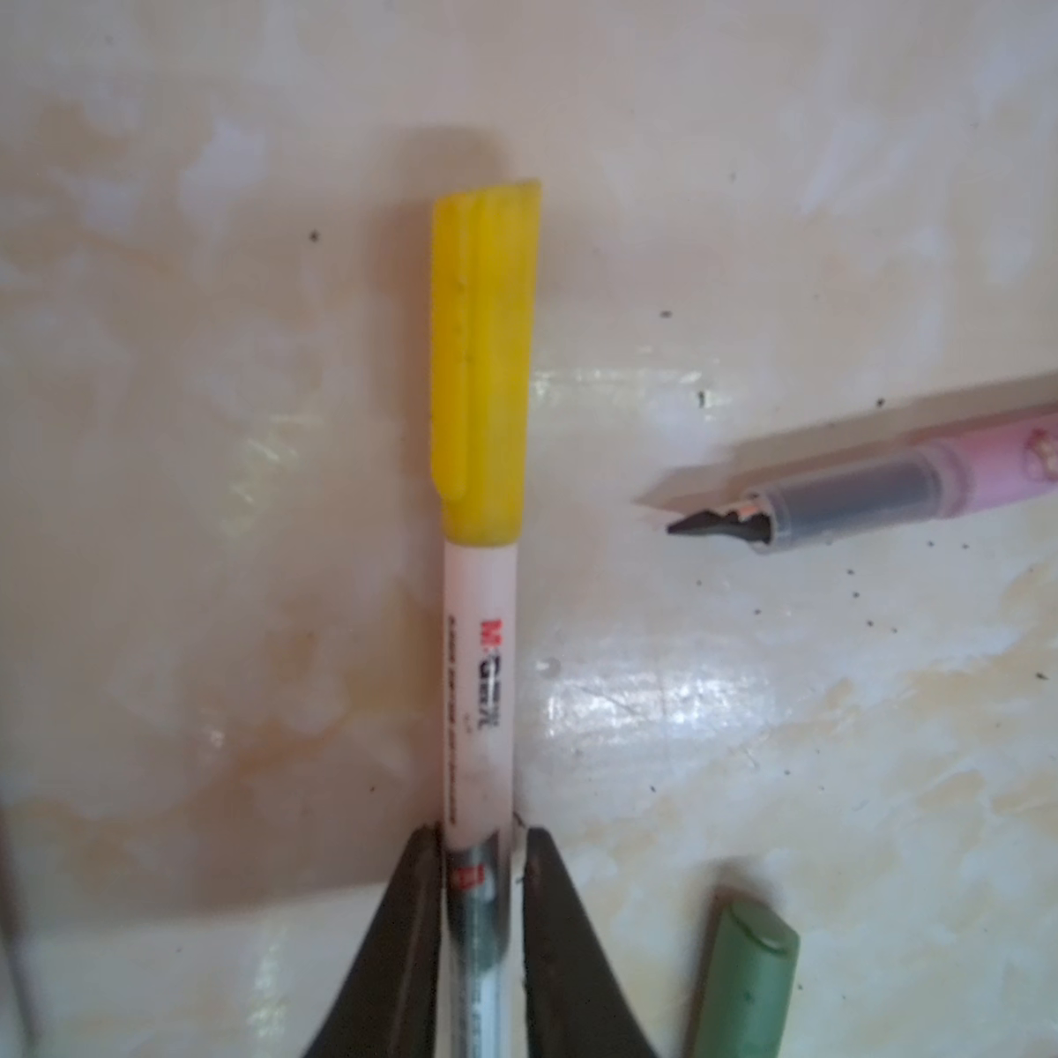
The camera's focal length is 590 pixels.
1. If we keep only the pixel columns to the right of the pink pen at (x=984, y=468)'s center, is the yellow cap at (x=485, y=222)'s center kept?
No.
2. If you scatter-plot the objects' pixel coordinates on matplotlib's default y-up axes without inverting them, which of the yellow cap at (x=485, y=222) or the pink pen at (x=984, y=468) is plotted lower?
The yellow cap.
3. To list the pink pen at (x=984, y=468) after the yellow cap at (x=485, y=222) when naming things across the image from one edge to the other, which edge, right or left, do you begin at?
Left.
